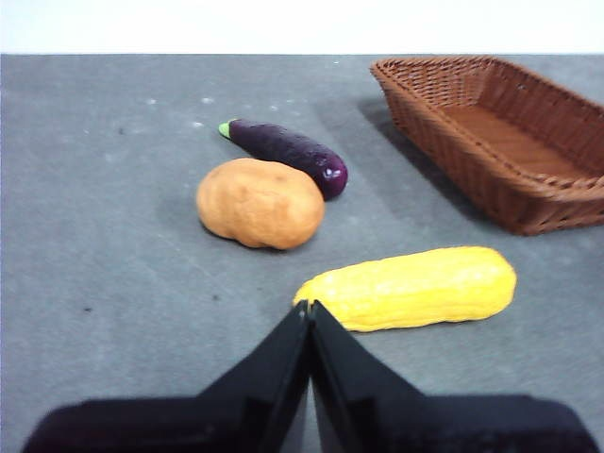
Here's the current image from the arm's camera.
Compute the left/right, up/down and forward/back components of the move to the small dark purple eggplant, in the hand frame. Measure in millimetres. 18 to the left / 1 up / 256 forward
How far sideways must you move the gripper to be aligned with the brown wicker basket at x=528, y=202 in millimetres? 158 to the right
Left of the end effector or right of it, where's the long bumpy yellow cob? right
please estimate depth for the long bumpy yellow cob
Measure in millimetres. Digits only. 241
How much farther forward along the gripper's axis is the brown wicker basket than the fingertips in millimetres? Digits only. 182
